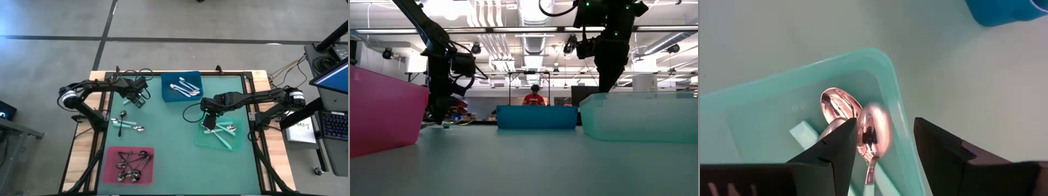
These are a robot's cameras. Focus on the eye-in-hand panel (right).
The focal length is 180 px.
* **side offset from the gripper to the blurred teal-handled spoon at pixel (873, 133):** left 1 cm
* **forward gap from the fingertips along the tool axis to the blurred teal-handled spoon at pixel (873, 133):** 6 cm
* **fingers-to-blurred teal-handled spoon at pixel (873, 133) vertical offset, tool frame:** down 4 cm
